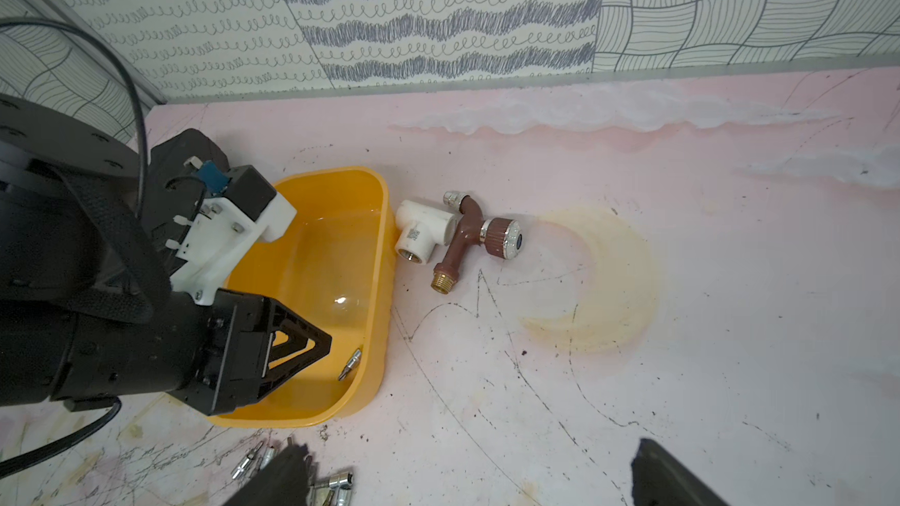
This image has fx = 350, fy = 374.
Prompt: What left-right shift would put the TCP in line with the brown tap? A rough figure will do.
Response: 31 mm right, approximately.

Prompt: The white pipe fitting: left or right of the hand?
Response: Left.

Prompt: If the gripper moves 600 mm in the direction it points, is it still short of the brown tap, or not? Answer yes or no.
Response: no

